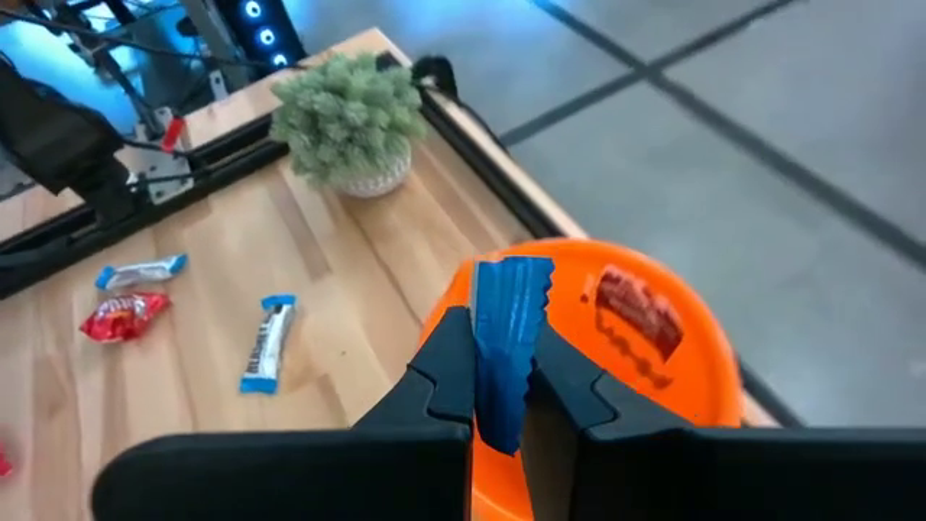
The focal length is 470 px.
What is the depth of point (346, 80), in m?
0.424
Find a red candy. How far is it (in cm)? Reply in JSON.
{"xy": [117, 323], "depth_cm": 46.0}
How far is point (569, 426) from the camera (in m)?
0.065
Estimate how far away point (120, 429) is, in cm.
41.5
